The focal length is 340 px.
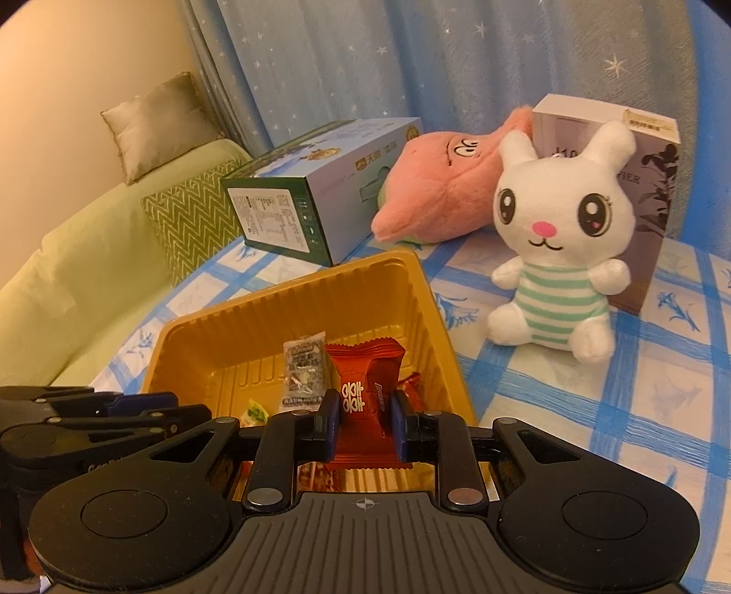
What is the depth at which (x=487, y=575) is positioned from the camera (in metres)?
0.037

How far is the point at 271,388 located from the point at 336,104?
778mm

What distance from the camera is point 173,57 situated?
3.471 feet

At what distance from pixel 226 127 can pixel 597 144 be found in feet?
4.742

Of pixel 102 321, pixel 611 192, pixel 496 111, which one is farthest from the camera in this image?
pixel 102 321

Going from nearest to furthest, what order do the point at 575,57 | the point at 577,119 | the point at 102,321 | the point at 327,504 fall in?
the point at 327,504, the point at 577,119, the point at 575,57, the point at 102,321

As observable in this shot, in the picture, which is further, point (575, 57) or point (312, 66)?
point (312, 66)

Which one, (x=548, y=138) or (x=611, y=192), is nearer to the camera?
(x=611, y=192)

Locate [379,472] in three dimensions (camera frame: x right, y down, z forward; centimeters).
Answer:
(1.1, 11.5, 23.4)

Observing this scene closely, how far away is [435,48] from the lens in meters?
0.475

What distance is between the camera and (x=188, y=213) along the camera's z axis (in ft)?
3.382

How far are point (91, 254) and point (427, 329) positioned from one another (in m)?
1.309

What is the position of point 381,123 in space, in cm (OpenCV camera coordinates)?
(2.6, -31.2, 49.2)

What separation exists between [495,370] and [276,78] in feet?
3.682

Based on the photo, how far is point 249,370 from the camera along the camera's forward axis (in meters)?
0.338

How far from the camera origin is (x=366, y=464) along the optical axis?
0.129 meters

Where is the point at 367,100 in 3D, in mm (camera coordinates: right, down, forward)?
(5, -474, 646)

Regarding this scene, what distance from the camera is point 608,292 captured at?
20.8cm

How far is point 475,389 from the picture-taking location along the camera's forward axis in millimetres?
265

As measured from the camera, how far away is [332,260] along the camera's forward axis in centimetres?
43.0

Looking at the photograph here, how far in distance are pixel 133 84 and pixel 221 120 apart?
20.30 inches

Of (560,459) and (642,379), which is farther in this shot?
(642,379)

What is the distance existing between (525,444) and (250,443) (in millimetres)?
74
